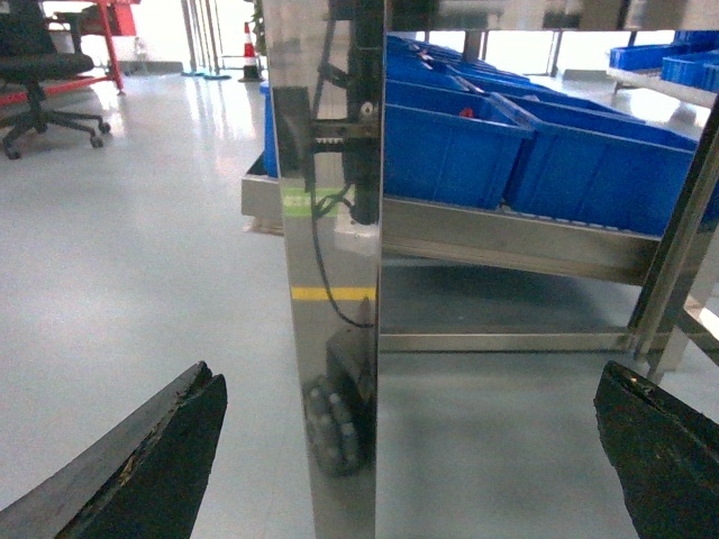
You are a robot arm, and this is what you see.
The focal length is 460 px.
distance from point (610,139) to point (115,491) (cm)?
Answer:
93.0cm
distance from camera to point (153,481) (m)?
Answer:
0.072m
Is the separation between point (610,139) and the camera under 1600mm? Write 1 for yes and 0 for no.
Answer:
1
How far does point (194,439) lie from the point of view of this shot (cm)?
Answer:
8.6cm
